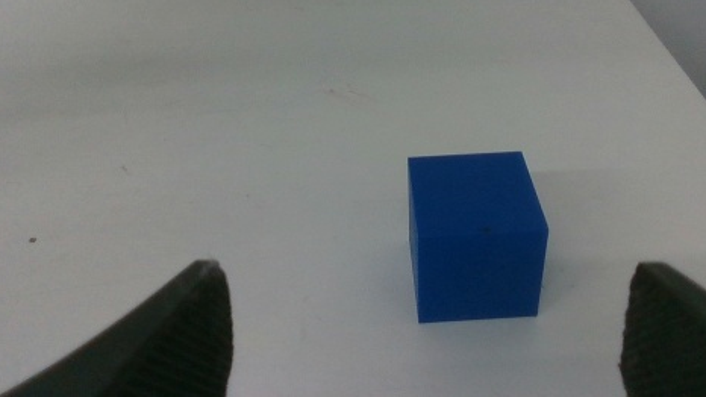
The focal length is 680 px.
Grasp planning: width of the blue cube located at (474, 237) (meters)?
That'd be about 0.052 m.
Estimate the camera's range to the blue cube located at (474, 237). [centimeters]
26.1 cm.
